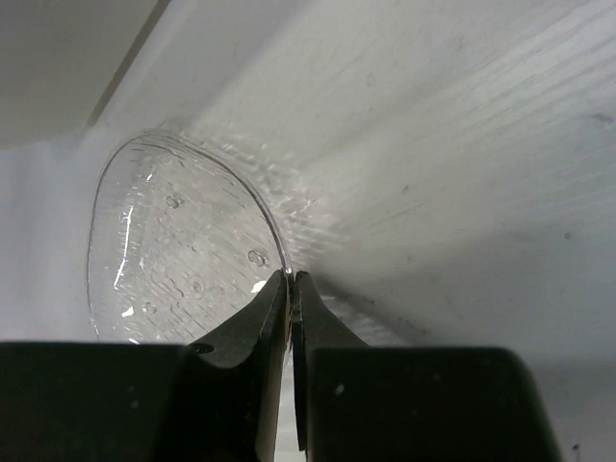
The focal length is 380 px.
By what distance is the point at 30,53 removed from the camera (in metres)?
0.149

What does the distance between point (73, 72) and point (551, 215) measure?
0.204 m

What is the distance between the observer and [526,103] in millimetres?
90

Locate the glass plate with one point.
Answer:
(183,250)

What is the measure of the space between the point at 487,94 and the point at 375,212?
4.7 cm

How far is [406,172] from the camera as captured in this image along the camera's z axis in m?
0.114

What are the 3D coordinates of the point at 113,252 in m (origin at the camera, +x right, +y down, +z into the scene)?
(-0.120, 0.010, 0.231)

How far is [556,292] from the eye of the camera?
0.096 m

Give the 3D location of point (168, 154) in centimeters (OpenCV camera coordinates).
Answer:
(-6.8, -4.0, 18.4)

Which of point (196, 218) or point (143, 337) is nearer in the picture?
point (196, 218)

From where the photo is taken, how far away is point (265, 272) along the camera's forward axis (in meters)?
0.160

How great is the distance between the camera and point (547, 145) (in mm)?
90

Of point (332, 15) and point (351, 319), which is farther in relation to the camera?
point (351, 319)

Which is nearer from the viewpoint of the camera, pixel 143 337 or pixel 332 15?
pixel 332 15

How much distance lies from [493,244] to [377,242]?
0.036 meters

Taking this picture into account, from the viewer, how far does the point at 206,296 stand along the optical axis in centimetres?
18.4

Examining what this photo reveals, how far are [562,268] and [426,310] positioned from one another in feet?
0.133

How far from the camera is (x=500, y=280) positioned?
10.4 cm
